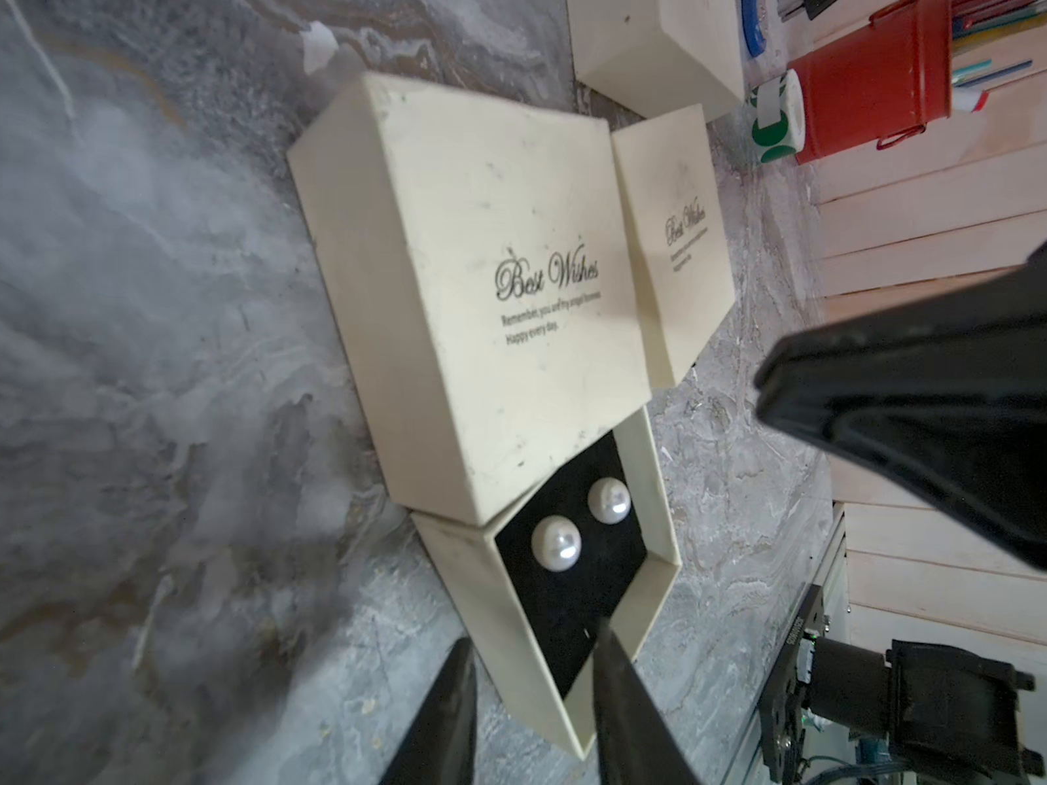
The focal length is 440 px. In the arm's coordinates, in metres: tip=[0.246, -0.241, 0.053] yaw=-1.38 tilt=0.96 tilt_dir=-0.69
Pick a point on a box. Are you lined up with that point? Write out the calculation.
Box: at (654, 50)
Spot straight below the gripper: (490, 630)
Error right in the image ≈ 0.067 m
Error up in the image ≈ 0.173 m
Image right, in the arm's axes = (cos(yaw), sin(yaw)) = (cos(-1.38), sin(-1.38)) = (0.190, -0.982)
Image up, in the arm's axes = (-sin(yaw), cos(yaw)) = (0.982, 0.190)
Move = error right × image right + error up × image up = 0.067 × (0.190, -0.982) + 0.173 × (0.982, 0.190) = (0.183, -0.033) m
Target = tip + move = (0.246, -0.241) + (0.183, -0.033) = (0.429, -0.274) m
Distance to move = √(0.183² + (-0.033)²) = 0.186 m
Lined up (within 0.02 m)? 0.186 ≥ 0.02, so no
